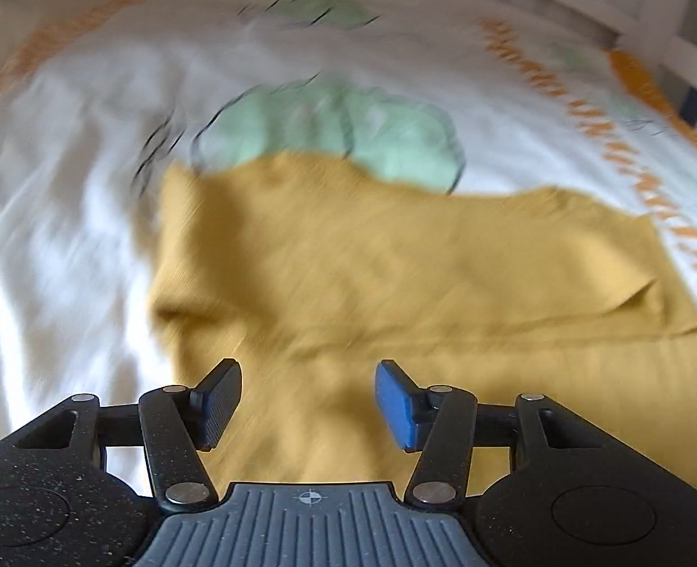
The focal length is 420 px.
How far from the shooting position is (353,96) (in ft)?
1.359

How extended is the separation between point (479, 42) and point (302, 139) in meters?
0.657

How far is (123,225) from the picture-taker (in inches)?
8.80

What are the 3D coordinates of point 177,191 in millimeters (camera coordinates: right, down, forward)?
(-112, -60, 253)

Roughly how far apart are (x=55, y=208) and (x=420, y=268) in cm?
23.4

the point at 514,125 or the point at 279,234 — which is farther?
the point at 514,125

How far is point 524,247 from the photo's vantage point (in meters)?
0.274

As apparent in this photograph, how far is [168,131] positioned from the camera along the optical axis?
1.011 ft

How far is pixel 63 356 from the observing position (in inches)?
6.24

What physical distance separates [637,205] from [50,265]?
0.534m

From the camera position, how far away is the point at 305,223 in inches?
9.97

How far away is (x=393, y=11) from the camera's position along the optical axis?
728 millimetres

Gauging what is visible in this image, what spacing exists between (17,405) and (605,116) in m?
0.790

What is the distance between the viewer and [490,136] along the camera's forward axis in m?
0.390

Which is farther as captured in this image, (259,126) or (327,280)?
(259,126)

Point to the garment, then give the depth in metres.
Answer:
(399, 264), 0.239 metres

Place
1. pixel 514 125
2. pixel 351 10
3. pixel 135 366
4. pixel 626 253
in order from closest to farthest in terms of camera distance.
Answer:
pixel 135 366 → pixel 626 253 → pixel 514 125 → pixel 351 10

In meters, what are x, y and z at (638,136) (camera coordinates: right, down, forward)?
(0.497, -0.240, 0.549)
